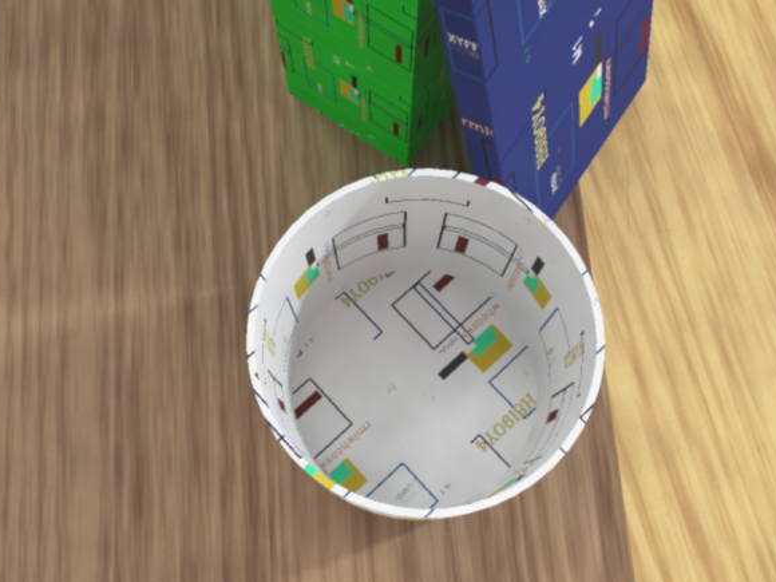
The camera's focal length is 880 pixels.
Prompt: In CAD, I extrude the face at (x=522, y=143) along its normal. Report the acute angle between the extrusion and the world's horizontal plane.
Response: Approx. 15°

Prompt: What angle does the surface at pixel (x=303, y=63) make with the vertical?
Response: Approx. 0°

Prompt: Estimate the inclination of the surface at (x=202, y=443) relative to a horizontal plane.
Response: Approx. 0°

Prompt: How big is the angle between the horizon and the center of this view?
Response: Approx. 74°

